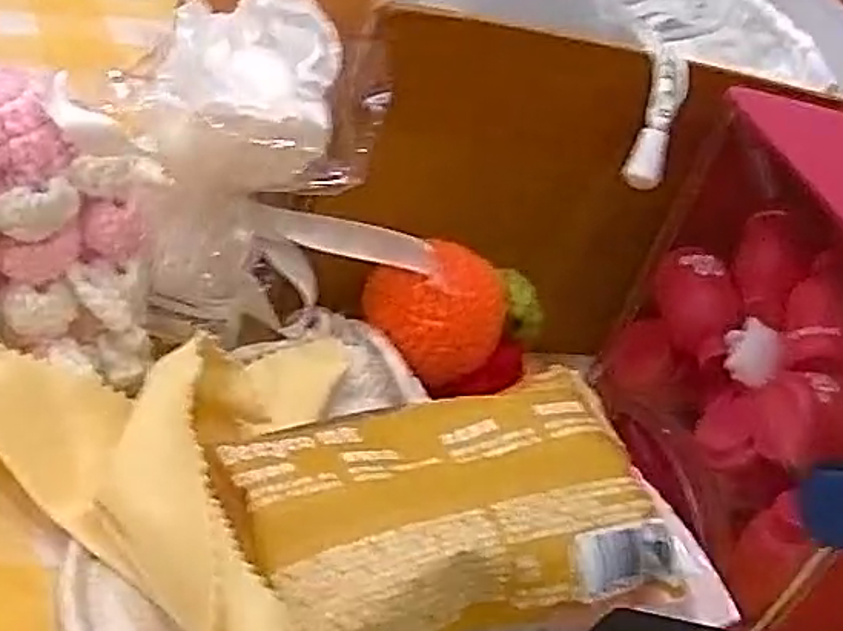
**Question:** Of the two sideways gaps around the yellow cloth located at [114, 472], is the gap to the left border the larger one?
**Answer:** no

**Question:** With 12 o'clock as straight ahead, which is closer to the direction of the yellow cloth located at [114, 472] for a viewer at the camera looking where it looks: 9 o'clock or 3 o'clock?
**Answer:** 9 o'clock

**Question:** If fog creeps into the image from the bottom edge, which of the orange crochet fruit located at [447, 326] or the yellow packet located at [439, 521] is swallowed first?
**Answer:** the yellow packet

